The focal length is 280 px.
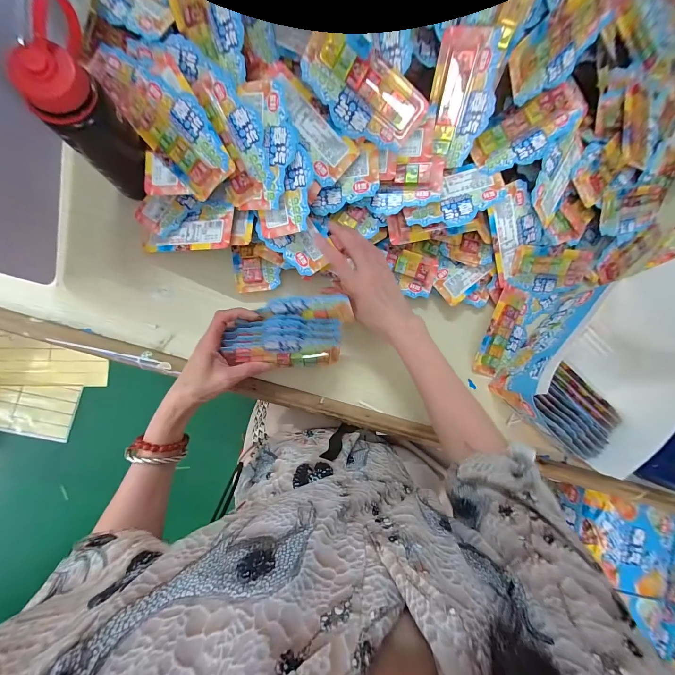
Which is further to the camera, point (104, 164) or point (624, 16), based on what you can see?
point (624, 16)

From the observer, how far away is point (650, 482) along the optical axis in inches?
17.59

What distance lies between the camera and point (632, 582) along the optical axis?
48.5 cm

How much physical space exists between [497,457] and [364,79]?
1.448 feet

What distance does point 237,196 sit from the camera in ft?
1.186

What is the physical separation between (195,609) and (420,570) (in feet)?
0.471

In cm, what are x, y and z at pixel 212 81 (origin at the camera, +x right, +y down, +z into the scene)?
(-14.9, -30.4, 33.7)

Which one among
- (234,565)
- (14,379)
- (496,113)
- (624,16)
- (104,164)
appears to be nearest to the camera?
(234,565)

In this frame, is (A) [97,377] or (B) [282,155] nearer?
(B) [282,155]

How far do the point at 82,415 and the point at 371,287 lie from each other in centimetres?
115.6

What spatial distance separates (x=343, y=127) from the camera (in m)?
0.353

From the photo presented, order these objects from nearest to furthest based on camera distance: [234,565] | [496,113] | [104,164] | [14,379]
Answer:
[234,565] < [104,164] < [496,113] < [14,379]

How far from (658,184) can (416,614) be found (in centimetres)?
71.6

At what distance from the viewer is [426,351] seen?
13.90 inches

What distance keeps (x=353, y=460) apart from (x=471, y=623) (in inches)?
8.84

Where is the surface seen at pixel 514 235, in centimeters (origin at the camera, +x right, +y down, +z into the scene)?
(26.7, -15.4, 42.8)

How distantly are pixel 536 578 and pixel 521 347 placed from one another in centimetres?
34.1

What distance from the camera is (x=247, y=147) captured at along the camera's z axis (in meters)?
0.346

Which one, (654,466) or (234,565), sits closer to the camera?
(234,565)

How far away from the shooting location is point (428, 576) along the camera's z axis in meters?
0.193

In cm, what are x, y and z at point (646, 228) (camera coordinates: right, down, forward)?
(52.7, -18.6, 48.3)

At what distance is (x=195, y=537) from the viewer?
0.761 feet

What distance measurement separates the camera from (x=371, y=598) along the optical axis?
173mm
